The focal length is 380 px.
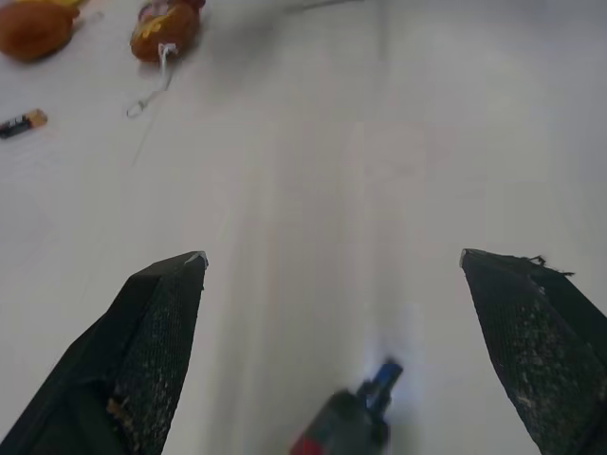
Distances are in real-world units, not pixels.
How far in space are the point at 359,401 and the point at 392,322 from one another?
0.153 ft

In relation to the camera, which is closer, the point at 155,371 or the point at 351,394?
the point at 155,371

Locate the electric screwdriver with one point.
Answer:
(345, 431)

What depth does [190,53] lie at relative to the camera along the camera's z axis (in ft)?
1.25

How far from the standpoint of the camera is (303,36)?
0.36 meters

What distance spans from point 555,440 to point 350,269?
16.4 cm

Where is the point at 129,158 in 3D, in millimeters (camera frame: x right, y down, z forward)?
(-148, -61, 320)

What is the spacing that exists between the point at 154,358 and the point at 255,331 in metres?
0.15

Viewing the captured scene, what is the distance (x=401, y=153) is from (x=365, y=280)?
3.93 inches

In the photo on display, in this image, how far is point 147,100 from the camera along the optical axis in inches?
14.00

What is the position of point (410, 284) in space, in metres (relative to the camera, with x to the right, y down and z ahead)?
(0.062, 0.032, 0.217)

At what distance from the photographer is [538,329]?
0.07 metres

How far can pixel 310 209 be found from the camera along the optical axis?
0.26m

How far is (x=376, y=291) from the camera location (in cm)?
21.9

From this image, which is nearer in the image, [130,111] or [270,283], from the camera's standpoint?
[270,283]

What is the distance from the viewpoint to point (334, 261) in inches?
9.21

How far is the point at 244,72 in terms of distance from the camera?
34.6 centimetres
